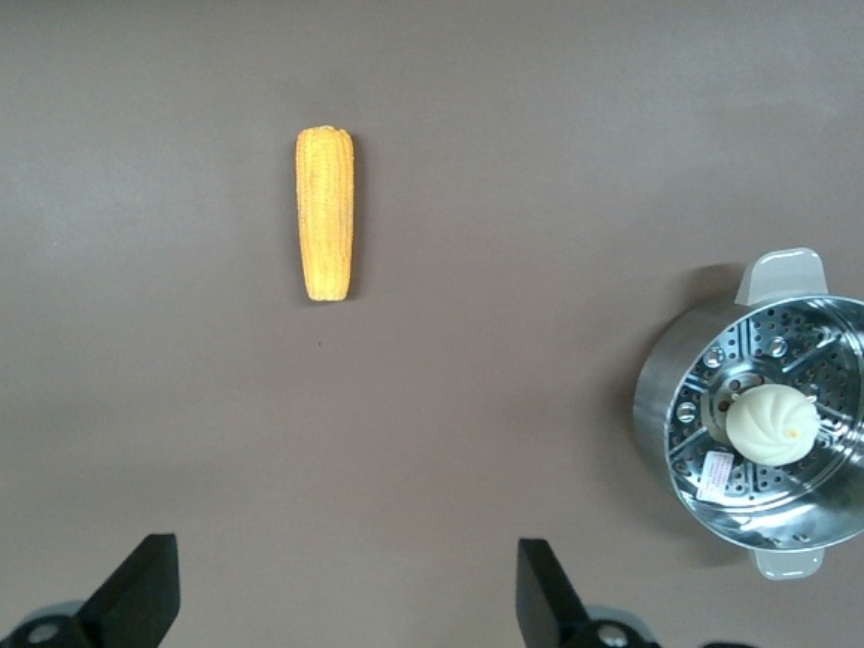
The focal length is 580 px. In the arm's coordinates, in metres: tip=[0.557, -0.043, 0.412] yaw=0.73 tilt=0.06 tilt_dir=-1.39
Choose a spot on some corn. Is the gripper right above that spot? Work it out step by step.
Corn: at (322, 149)
Spot straight below the gripper: (390, 331)
Offset right in the image ≈ -0.055 m
Offset up in the image ≈ 0.166 m
Image right, in the arm's axes = (cos(yaw), sin(yaw)) = (cos(0.73), sin(0.73)) = (0.745, 0.667)
Image up, in the arm's axes = (-sin(yaw), cos(yaw)) = (-0.667, 0.745)
Move = offset right * image right + offset up * image up = -0.055 * (0.745, 0.667) + 0.166 * (-0.667, 0.745) = (-0.152, 0.087) m
New position = tip + move = (0.557, -0.043) + (-0.152, 0.087) = (0.405, 0.044) m
Length of the move = sqrt((-0.152)^2 + 0.087^2) = 0.175 m
Lined up (within 0.02 m)? 0.175 >= 0.02, so no
